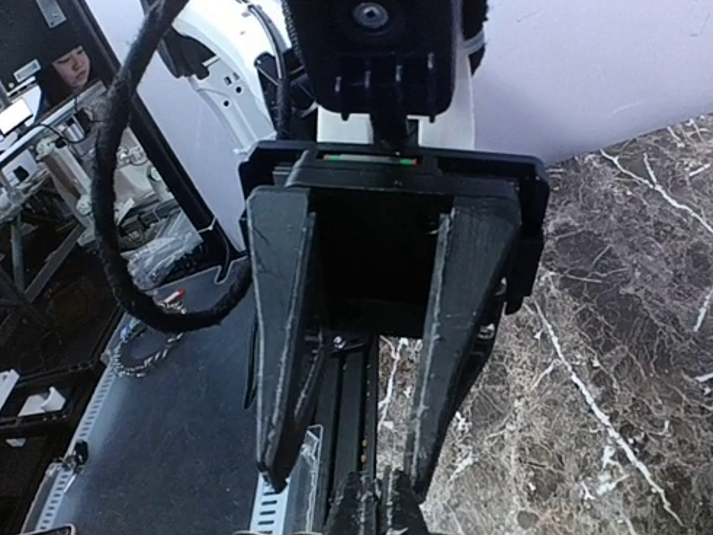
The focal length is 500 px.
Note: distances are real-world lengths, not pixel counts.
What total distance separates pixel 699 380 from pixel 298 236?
1.284ft

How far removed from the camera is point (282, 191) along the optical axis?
0.469 feet

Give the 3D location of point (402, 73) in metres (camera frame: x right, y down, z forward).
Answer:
(0.010, -0.044, 0.106)

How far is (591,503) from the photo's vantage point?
0.32 m

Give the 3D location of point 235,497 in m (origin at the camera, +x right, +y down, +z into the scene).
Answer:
(-0.124, 0.236, 0.465)

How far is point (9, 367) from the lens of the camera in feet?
8.81

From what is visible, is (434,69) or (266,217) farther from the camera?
(266,217)

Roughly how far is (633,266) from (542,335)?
0.13m

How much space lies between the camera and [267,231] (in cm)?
13.6

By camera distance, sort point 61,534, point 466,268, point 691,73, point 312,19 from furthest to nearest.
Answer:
point 691,73 > point 61,534 > point 466,268 > point 312,19

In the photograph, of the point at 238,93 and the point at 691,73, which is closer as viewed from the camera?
the point at 238,93

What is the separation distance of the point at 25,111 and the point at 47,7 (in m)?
3.51

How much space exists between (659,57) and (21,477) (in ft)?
3.96

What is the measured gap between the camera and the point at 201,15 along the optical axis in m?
0.33

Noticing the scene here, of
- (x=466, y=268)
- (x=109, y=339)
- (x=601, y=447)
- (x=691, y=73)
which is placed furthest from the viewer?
(x=109, y=339)

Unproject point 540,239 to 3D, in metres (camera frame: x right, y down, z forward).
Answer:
(0.060, -0.009, 0.154)

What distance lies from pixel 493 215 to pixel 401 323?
5.5cm

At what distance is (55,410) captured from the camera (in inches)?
28.23

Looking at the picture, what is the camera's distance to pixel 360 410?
49.6 cm

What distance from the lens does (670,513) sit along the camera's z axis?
285mm

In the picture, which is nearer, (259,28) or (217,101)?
(259,28)

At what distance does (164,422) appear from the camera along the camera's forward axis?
60.3 centimetres
